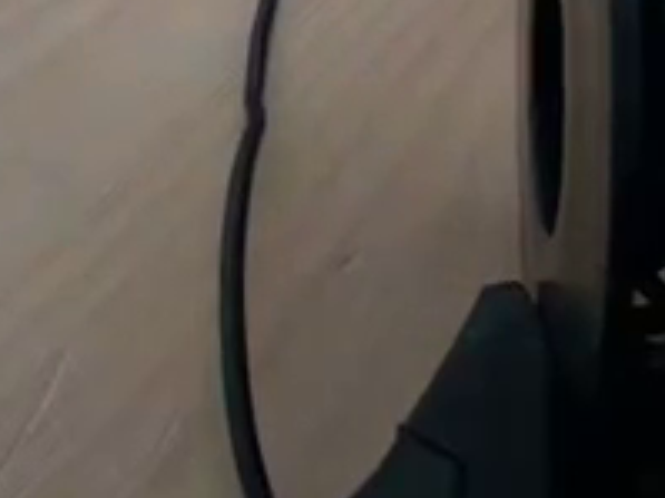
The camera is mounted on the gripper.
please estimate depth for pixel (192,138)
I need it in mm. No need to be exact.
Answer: 135
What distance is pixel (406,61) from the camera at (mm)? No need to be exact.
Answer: 146
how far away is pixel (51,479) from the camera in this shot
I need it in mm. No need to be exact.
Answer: 109
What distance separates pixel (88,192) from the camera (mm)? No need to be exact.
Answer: 130
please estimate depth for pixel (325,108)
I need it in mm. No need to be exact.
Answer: 140
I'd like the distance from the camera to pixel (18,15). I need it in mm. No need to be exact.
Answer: 148
